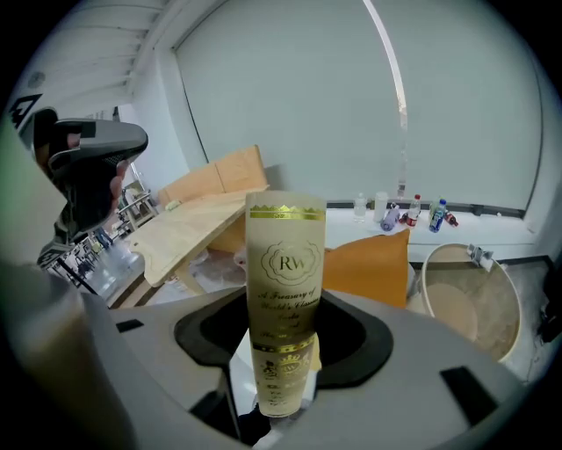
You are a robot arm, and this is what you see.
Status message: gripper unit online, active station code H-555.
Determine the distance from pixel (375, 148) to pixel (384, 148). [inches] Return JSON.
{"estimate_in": 2.3}
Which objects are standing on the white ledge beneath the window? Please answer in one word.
Bottles
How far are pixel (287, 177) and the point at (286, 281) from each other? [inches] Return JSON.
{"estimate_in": 40.9}
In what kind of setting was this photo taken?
The photo was taken indoors, in a bright room with white walls and a large covered window.
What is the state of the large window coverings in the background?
Pulled down
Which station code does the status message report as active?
The status message reports the active station code as H-555.
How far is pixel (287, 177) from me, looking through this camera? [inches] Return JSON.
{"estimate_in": 40.6}
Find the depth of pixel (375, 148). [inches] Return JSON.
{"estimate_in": 26.4}
